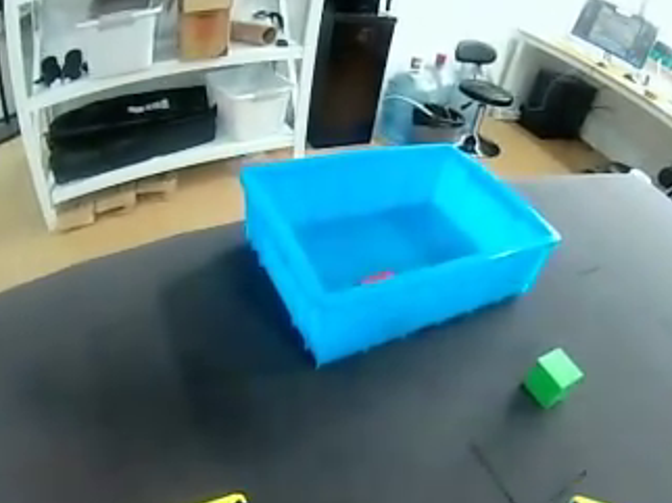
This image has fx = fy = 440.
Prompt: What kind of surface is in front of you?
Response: It's a dark, flat tabletop.

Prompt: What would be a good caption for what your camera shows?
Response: A tabletop with an open blue bin and a green block, in a cluttered workroom.

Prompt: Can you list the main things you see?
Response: I see a plastic bin, a small cube, a shelf holding containers, a round stool and a desk with a monitor.

Prompt: Find the depth of the box at (395, 241).
Response: 0.42 metres

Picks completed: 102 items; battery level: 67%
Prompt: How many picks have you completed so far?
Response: I've completed 102 picks so far.

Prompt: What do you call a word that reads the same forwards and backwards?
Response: A palindrome

